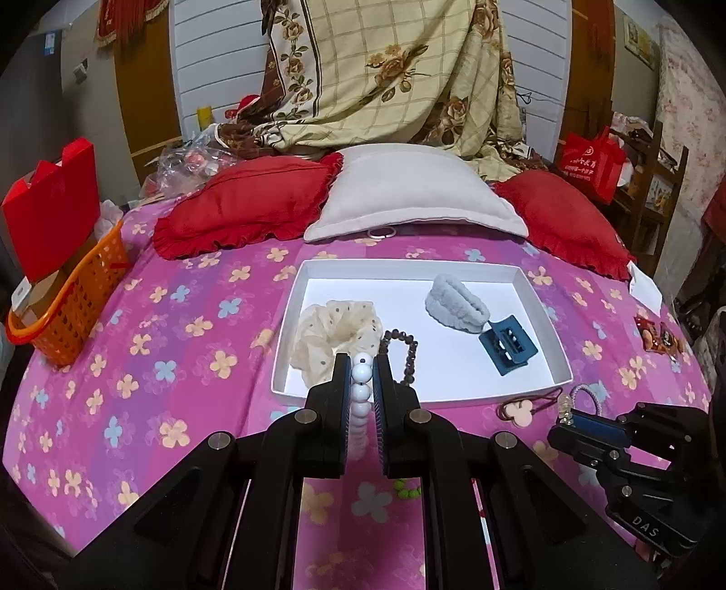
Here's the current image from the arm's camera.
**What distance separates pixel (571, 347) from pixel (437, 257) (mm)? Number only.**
264

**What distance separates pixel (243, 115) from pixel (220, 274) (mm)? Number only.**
750

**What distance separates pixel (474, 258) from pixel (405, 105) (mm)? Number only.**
620

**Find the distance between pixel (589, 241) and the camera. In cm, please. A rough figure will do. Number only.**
44

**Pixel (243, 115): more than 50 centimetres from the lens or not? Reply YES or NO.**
YES.

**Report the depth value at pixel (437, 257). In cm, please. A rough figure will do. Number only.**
46

